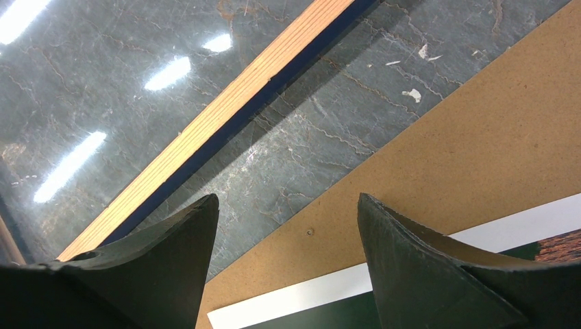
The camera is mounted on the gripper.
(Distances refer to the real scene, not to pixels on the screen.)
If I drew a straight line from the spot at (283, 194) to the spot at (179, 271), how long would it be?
approx. 3.8 inches
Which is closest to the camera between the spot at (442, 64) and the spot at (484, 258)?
the spot at (484, 258)
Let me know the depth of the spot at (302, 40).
approx. 6.5 inches
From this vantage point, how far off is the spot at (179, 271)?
approx. 3.8 inches
